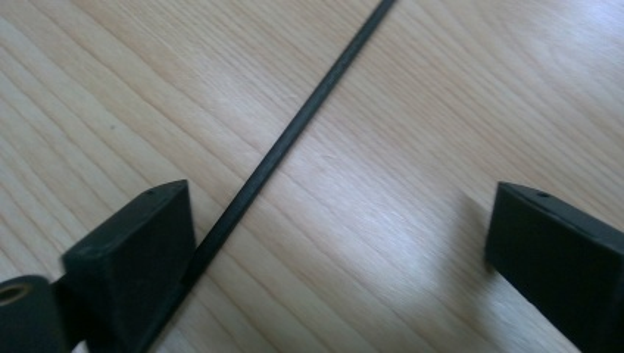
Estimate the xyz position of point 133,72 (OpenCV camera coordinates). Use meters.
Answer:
(-0.065, -0.038, 0.116)

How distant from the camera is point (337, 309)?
0.301 ft

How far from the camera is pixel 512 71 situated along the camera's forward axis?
0.12 meters

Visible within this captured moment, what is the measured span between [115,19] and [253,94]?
6.5cm

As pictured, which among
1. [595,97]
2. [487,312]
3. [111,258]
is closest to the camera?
[111,258]

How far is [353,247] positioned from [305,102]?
0.05m

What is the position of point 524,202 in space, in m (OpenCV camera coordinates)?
(0.049, 0.006, 0.072)

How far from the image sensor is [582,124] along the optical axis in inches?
4.33

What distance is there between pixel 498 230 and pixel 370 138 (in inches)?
1.84

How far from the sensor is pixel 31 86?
114 mm

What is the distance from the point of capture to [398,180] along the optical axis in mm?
104

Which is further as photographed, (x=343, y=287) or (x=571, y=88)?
(x=571, y=88)

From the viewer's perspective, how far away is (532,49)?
12.0 centimetres

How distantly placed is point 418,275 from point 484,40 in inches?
3.63

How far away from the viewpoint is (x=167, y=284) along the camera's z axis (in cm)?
7.5

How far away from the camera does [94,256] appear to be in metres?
0.06

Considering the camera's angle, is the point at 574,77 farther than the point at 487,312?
Yes

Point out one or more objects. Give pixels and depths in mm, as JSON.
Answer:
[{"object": "rod", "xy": [295, 131], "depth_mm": 108}]
